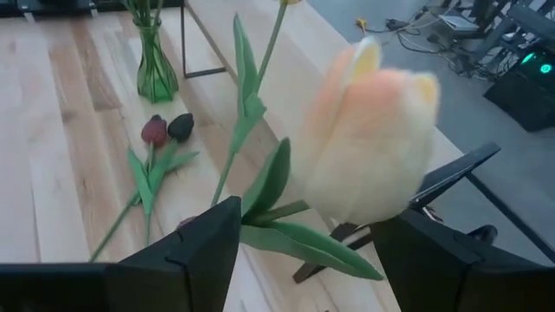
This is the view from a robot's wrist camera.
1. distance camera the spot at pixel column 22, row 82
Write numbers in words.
Forty-four centimetres
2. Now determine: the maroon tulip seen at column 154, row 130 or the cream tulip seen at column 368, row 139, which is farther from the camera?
The maroon tulip
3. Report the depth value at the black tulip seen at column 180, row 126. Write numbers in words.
Forty-one centimetres
